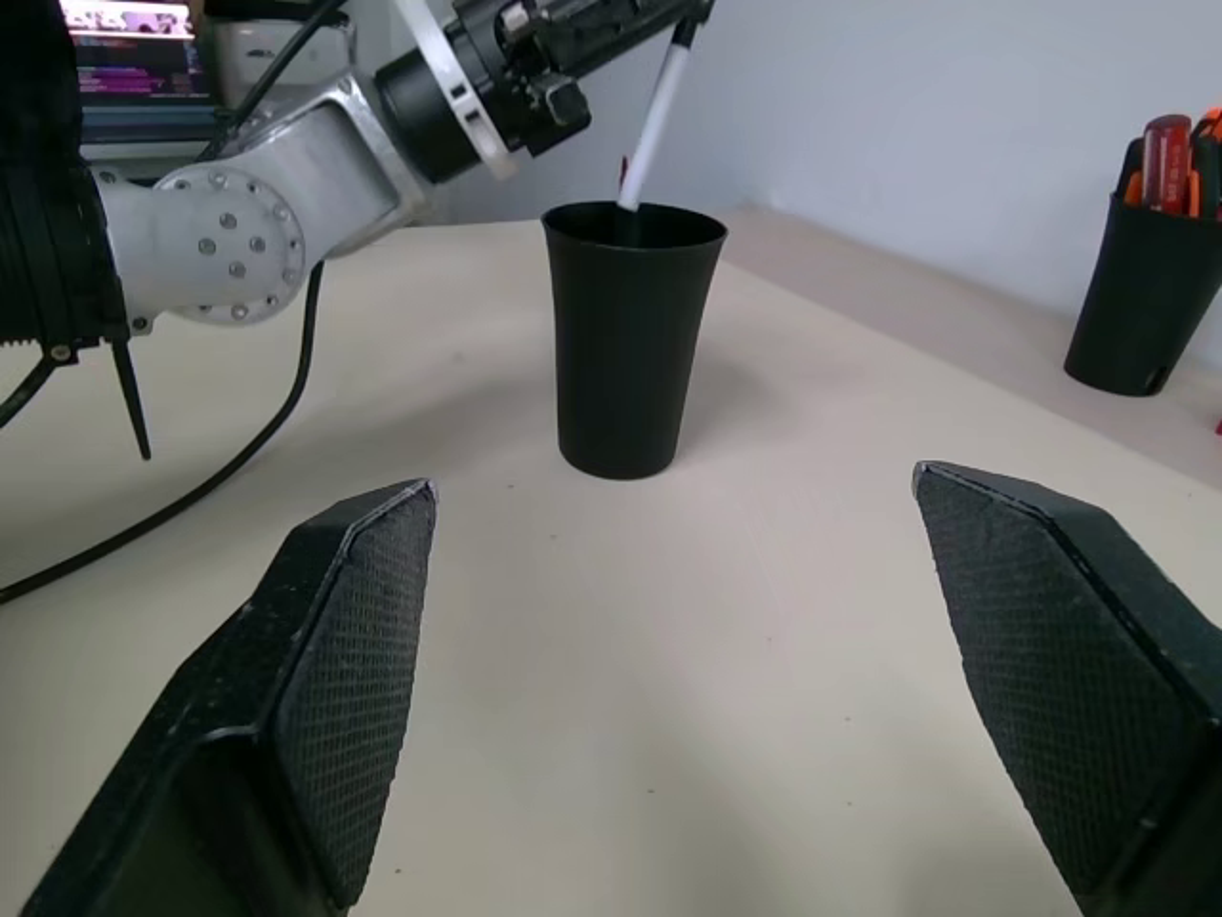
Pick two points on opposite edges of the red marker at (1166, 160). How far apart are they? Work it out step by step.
Real span: about 5.7 cm
Endpoints: (1163, 210), (1169, 115)
Apparent span = sqrt((1169 - 1163)^2 + (210 - 115)^2) = 95 px
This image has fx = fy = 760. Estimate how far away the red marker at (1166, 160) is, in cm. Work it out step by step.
Depth = focal length * real span / apparent span = 760 * 5.7 / 95 = 45.6 cm
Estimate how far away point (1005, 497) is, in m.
0.082
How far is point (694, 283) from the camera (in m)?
0.327
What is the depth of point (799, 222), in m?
0.864
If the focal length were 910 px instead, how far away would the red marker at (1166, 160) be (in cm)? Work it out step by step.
Depth = focal length * real span / apparent span = 910 * 5.7 / 95 = 54.6 cm
